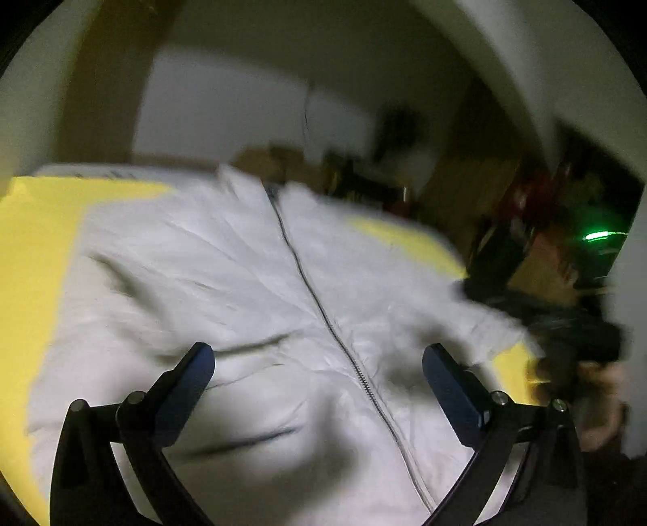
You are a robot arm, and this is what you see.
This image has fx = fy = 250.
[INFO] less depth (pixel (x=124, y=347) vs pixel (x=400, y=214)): pixel (x=124, y=347)
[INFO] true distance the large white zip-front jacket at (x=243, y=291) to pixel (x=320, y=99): 78 inches
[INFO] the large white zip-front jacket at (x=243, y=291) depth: 11 inches
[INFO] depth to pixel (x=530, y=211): 56 inches
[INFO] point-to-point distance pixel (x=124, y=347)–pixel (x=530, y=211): 91 inches
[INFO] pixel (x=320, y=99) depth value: 65 inches
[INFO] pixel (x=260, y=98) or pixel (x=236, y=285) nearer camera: pixel (x=236, y=285)
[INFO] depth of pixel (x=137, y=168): 18 inches
